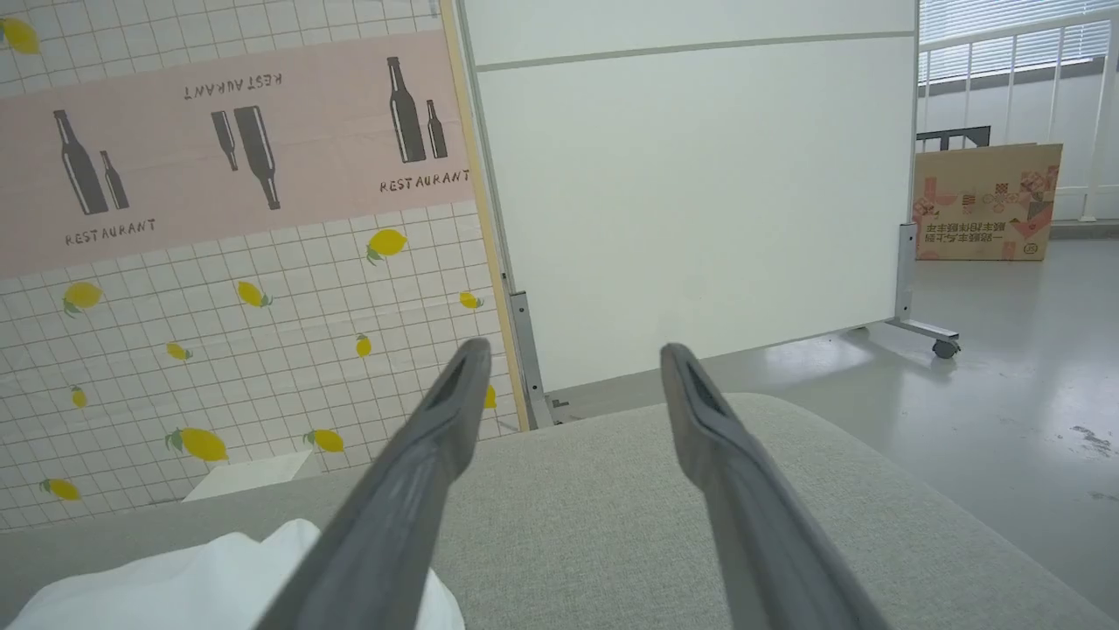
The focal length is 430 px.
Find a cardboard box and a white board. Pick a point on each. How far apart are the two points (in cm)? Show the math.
Cardboard box: at (984, 186), depth ≈ 175.4 cm
White board: at (701, 167), depth ≈ 105.6 cm
Gap across the image ≈ 147.2 cm
Depth gap = 175.4 - 105.6 = 69.8 cm
Total distance = √(gap across the image² + depth gap²) = √(147.2² + 69.8²) = 162.9 cm
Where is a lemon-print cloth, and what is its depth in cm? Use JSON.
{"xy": [207, 584], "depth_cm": 20.1}
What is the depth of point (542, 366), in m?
1.126
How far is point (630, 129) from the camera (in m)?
1.008
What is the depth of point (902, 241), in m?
1.181
